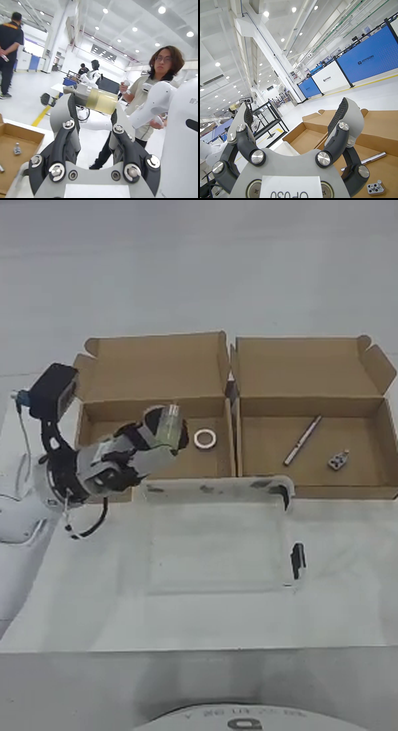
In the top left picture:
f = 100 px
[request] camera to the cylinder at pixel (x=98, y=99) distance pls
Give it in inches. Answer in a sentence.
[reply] The camera sees the cylinder at pixel (x=98, y=99) at a depth of 4.8 inches.
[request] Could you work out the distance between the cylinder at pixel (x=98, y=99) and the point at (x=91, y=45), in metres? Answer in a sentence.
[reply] Between the cylinder at pixel (x=98, y=99) and the point at (x=91, y=45), the distance is 7.597 metres.
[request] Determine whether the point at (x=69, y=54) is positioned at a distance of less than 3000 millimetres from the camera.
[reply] No
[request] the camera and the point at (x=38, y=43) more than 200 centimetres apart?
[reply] Yes
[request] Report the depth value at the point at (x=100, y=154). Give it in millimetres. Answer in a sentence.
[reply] From the lens, the point at (x=100, y=154) is about 1207 millimetres away.
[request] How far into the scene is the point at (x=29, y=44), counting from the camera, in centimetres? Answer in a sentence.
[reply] The range from the camera to the point at (x=29, y=44) is 491.6 centimetres.
